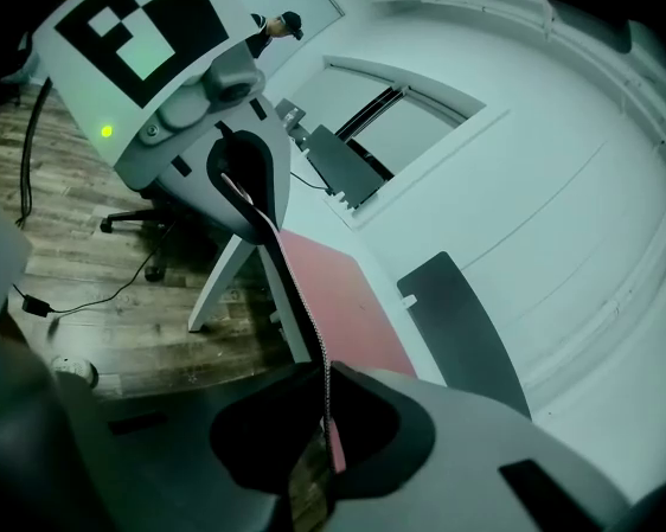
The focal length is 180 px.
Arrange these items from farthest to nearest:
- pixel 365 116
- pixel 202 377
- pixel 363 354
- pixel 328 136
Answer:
pixel 365 116 > pixel 328 136 > pixel 202 377 > pixel 363 354

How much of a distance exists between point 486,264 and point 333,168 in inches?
38.26

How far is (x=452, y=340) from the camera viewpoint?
0.590 metres

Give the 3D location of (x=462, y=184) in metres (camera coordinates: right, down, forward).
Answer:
(0.627, -0.399, 0.723)

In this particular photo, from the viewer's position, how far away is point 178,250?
0.872 m

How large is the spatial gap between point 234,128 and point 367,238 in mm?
920

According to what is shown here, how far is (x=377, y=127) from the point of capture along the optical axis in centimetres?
121.1

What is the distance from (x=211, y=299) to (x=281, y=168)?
0.640m

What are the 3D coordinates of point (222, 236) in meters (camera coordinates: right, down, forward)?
(-0.787, -0.216, 1.147)

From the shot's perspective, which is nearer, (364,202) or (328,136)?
(364,202)

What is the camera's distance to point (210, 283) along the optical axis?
1.772 feet

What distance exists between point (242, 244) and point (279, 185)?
35.9 centimetres

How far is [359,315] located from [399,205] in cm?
73.6

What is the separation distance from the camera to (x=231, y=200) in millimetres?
108

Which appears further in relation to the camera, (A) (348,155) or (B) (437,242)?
(A) (348,155)

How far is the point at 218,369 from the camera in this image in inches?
27.90

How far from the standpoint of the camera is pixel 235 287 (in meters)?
1.078

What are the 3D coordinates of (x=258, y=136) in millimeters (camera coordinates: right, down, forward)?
(-49, -87, 101)

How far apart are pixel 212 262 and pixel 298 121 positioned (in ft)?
4.669

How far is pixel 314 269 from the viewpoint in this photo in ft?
1.101

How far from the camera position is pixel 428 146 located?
995 mm

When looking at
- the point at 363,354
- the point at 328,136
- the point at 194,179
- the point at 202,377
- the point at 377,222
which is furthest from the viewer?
the point at 328,136

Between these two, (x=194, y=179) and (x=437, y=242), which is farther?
(x=437, y=242)
